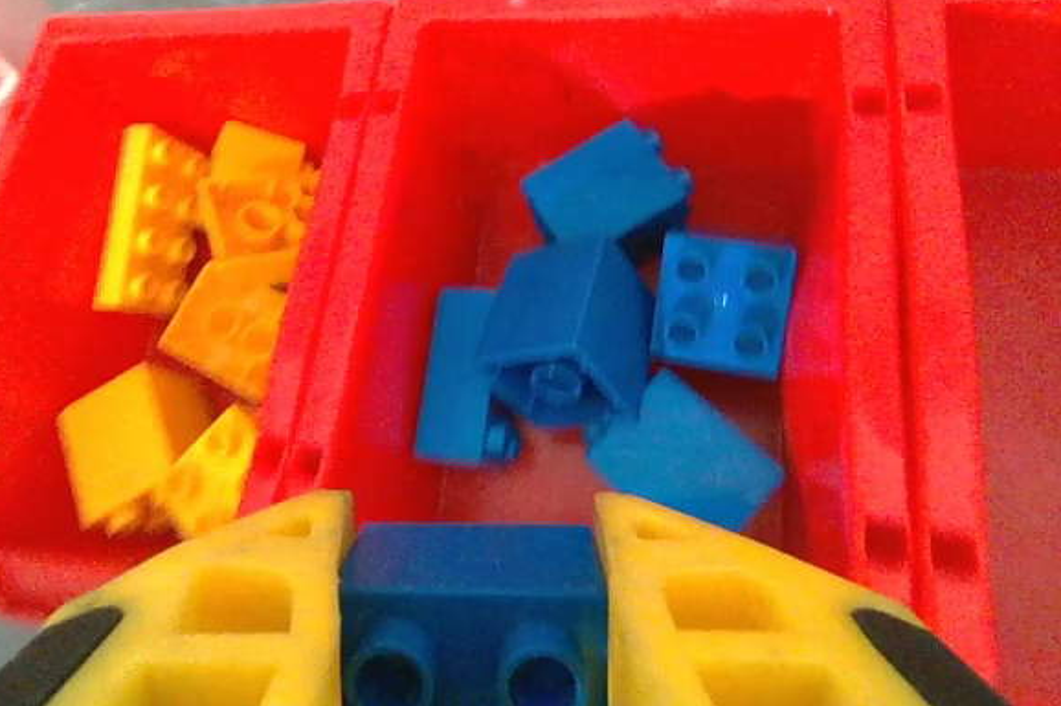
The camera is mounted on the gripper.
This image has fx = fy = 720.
<question>If a robot asked for the item further right, in the camera's view, chose wrongly, which did it take, the blue lego near (722, 308) or the orange lego near (151, 248)? Return JSON.</question>
<answer>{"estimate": "the orange lego"}</answer>
<question>Laying a cloth over one half of the frame, right or left, which half leaves the blue lego near (722, 308) uncovered? Return JSON.</question>
<answer>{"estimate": "left"}</answer>
